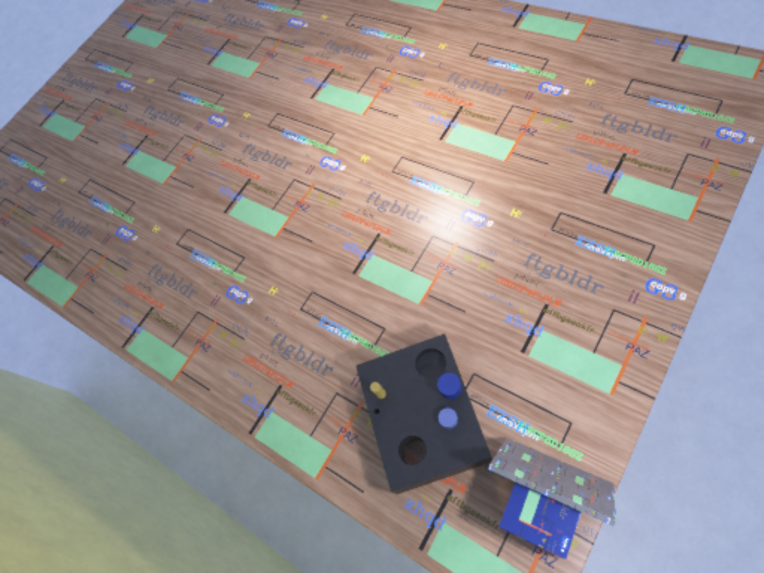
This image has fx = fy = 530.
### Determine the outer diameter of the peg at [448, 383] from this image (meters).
0.037

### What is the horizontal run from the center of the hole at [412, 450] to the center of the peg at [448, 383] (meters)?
0.118

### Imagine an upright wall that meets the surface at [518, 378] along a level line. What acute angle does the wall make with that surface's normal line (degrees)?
0

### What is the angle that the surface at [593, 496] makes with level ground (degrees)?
64

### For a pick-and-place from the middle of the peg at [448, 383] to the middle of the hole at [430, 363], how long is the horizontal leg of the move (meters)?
0.055

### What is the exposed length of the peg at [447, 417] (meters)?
0.014

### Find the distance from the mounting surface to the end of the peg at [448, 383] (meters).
0.027

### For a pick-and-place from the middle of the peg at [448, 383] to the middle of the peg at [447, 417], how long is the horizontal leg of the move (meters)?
0.051

